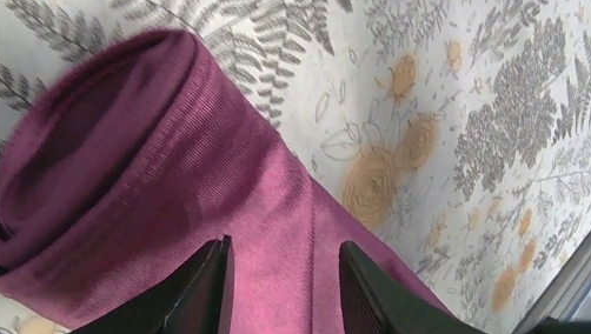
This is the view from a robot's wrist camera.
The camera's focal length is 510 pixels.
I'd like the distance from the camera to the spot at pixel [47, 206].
It's about 13 centimetres away.
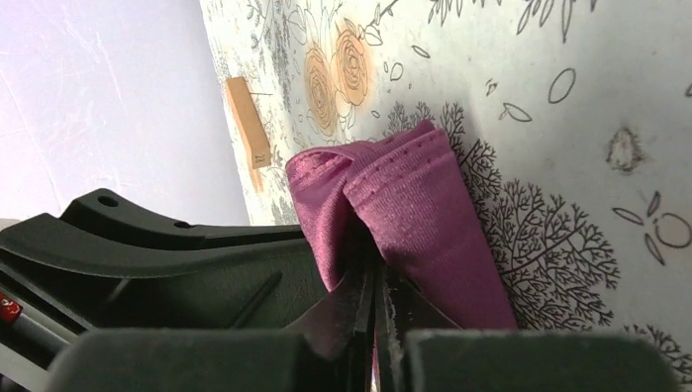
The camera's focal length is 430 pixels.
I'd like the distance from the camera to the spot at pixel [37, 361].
It's about 14 centimetres away.
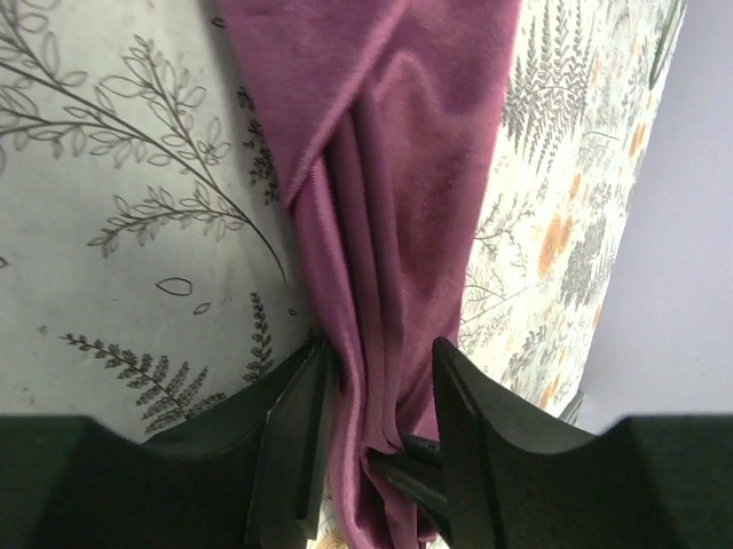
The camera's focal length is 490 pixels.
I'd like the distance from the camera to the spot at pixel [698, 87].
It's about 63 centimetres away.
